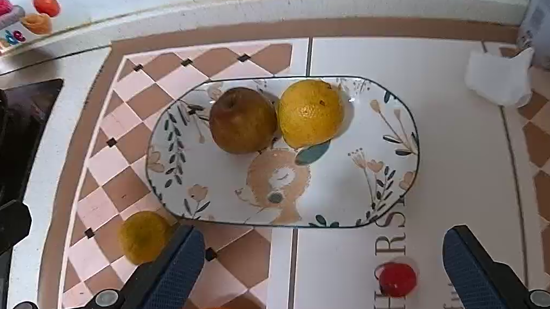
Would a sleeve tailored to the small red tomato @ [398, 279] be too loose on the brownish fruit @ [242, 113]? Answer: No.
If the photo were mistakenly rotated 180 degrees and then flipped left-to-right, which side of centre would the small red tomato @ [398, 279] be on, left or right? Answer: Right.
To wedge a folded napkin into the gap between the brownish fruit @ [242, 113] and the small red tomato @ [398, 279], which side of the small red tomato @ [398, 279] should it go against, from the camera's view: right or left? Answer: Left.
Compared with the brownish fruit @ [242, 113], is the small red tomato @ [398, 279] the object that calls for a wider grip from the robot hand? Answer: No.
